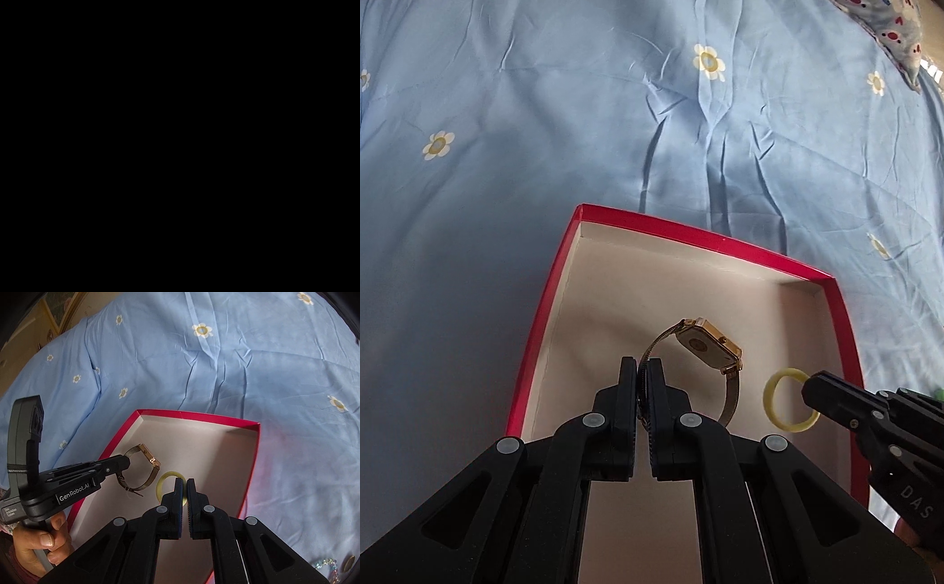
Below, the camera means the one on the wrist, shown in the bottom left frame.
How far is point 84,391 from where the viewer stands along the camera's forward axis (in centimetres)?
48.9

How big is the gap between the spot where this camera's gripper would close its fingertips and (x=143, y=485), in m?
0.067

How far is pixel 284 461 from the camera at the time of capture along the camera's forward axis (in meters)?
0.134

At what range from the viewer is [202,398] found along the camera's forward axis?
26.8cm

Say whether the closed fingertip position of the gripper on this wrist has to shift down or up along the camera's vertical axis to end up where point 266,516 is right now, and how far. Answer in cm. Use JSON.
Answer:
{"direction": "down", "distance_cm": 3.5}

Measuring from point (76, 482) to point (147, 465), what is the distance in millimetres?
112

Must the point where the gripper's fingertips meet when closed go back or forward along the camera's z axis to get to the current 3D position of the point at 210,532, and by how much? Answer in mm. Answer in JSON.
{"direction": "back", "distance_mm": 64}

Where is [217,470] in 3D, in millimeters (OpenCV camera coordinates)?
(40, 29, 156)

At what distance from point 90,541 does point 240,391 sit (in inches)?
10.61

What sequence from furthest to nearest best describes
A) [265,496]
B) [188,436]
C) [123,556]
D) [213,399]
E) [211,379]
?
[211,379] → [213,399] → [188,436] → [265,496] → [123,556]

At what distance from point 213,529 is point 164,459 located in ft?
0.445

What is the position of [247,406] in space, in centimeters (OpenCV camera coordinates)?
(9.9, -6.0, 19.0)

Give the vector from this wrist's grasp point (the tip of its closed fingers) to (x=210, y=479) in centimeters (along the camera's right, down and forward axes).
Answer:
(3.0, 0.2, 2.3)

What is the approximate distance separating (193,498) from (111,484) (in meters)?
0.161

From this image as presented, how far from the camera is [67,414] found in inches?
17.34

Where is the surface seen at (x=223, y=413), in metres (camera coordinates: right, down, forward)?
(0.067, -0.054, 0.218)

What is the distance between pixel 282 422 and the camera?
0.495 feet

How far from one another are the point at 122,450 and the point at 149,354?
0.295 meters

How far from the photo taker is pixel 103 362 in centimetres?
45.8

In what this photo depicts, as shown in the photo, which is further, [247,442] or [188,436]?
[188,436]

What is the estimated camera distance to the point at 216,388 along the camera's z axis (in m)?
0.262

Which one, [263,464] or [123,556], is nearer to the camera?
[123,556]

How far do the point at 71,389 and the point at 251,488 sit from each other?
2.500 feet

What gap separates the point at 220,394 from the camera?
244mm

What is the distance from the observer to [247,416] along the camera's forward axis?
0.187m

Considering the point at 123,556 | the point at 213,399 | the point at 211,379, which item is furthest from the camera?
the point at 211,379

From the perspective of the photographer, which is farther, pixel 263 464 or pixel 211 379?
pixel 211 379
